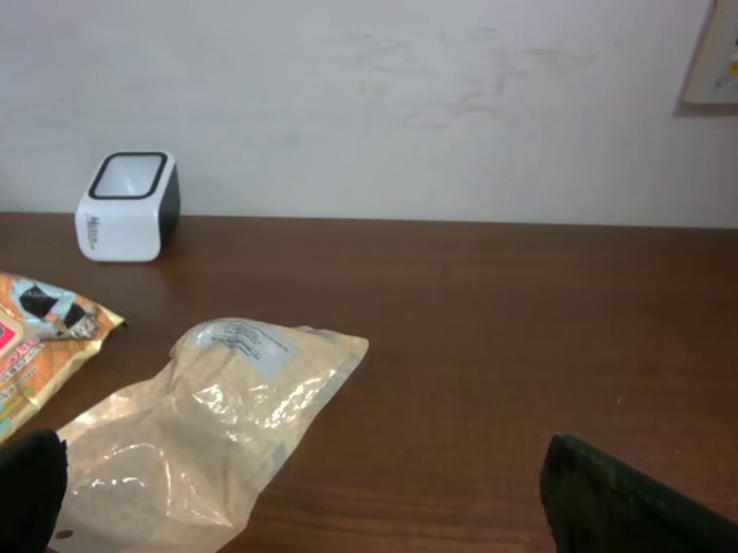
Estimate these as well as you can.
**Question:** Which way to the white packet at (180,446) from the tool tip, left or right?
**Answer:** left

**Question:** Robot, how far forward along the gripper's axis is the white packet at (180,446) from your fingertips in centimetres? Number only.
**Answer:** 13

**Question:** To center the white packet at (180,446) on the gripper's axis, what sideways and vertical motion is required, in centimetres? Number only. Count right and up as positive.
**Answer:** [-7, -12]

